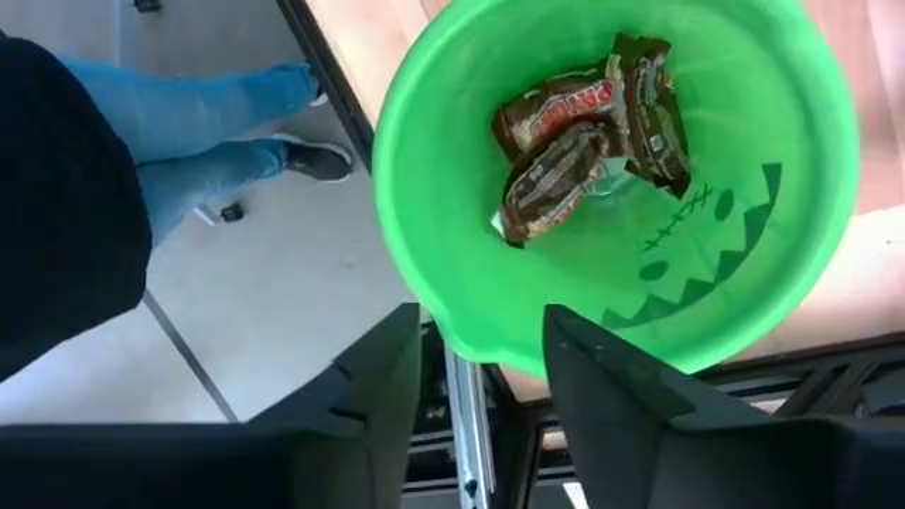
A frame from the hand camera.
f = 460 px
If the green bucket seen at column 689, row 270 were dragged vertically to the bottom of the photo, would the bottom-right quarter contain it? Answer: Yes.
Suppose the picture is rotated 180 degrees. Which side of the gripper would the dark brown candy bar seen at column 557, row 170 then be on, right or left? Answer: Left.
